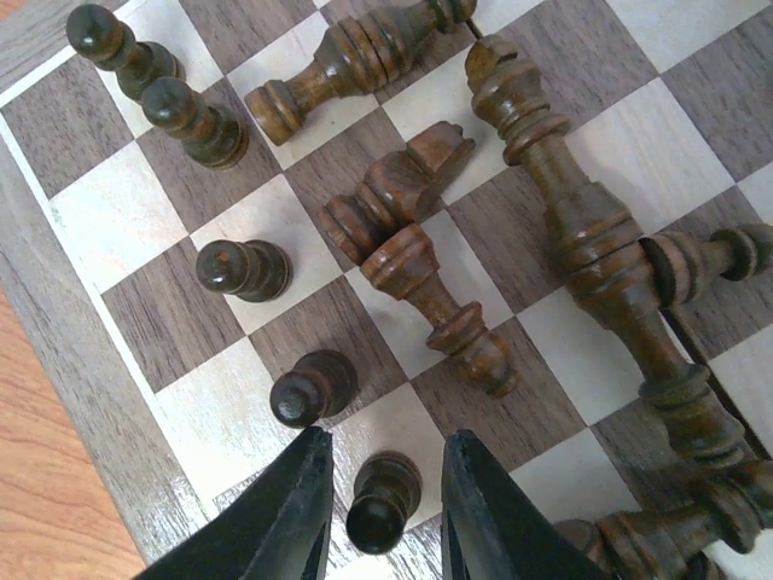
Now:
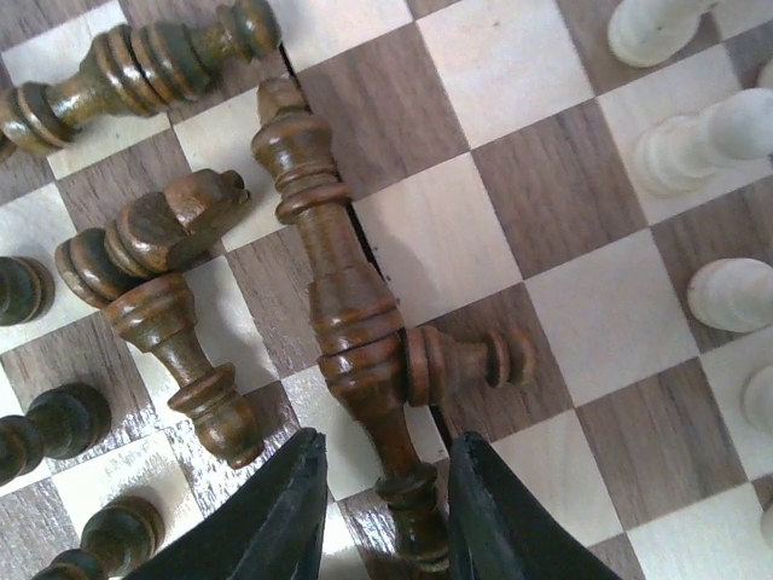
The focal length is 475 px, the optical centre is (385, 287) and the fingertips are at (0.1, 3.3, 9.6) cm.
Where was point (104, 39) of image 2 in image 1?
[338, 26]
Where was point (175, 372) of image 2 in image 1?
[429, 315]
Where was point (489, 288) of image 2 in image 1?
[704, 196]
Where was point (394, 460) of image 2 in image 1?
[657, 363]
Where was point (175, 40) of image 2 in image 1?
[396, 16]
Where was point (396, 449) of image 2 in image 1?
[661, 348]
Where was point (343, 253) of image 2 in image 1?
[576, 174]
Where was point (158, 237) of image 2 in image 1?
[410, 186]
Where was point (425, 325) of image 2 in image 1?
[659, 233]
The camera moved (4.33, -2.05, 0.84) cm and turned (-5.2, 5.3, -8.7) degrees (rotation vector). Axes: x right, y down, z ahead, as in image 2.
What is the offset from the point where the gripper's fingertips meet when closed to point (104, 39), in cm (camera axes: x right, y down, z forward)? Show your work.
Match in image 1: (338, 26)
Lens distortion: small
Without the rotation = (338, 26) rotated by (5.2, -5.3, 8.7) degrees = (336, -44)
Parallax in x = 336 - 104 = 232 px
Pixels from centre = 336 - 385 = -49 px
Depth = (focal length · move right - pixels from centre · move ahead) / parallax = (475 · 4.33 - (-49) · 0.84) / 232 = (2056.75 - (-41.16)) / 232 = 2097.91 / 232 = 9.0 cm
Right of the camera ≈ -5.5 cm
Down from the camera ≈ -4.8 cm
From the fingertips = (right, down, depth) - fingertips = (-5.5, -4.8, 9.0) - (0.1, 3.3, 9.6) = (-5.6, -8.1, -0.6) cm
Between the fingers? no
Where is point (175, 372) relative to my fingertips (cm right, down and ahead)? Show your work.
Match in image 1: (429, 315)
Lens distortion: small
Without the rotation = (429, 315) rotated by (5.2, -5.3, 8.7) degrees = (384, 275)
Parallax in x = 384 - 175 = 209 px
Pixels from centre = 384 - 385 = -1 px
Depth = (focal length · move right - pixels from centre · move ahead) / parallax = (475 · 4.33 - (-1) · 0.84) / 209 = (2056.75 - (-0.84)) / 209 = 2057.59 / 209 = 9.8 cm
Right of the camera = (x - centre x) · depth / focal length = (175 - 385) · 9.8 / 475 = -4.3 cm
Down from the camera = (y - centre y) · depth / focal length = (372 - 287) · 9.8 / 475 = 1.8 cm
From the fingertips = (right, down, depth) - fingertips = (-4.3, 1.8, 9.8) - (0.1, 3.3, 9.6) = (-4.4, -1.5, 0.2) cm
Between the fingers? maybe
